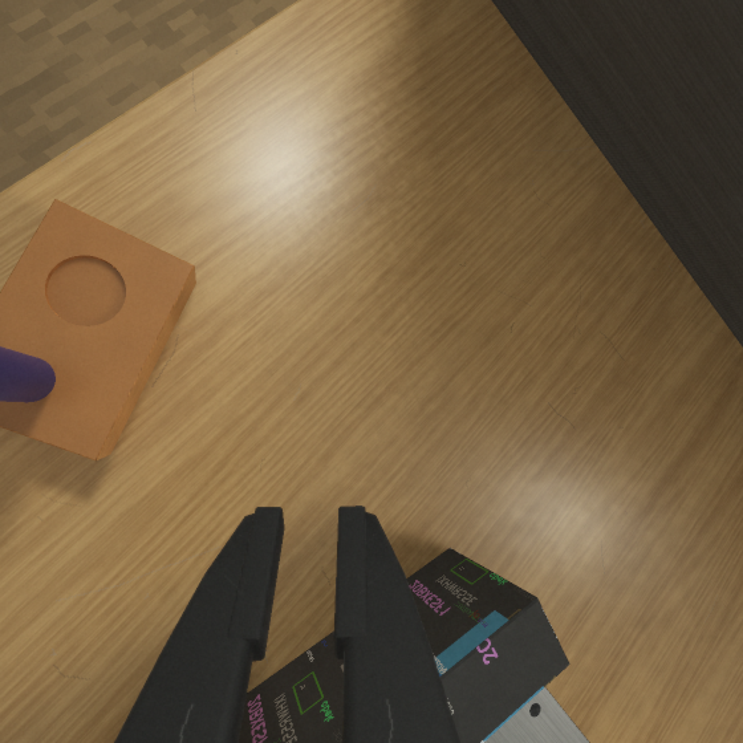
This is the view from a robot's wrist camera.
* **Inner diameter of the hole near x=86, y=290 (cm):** 3
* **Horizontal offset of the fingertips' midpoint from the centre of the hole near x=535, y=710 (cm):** 18
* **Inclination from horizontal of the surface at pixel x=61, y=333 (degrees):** 0
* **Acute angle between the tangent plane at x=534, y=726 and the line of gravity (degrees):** 90
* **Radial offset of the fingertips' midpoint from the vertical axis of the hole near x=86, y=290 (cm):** 11
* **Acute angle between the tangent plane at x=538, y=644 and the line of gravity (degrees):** 90
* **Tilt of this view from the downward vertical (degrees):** 19
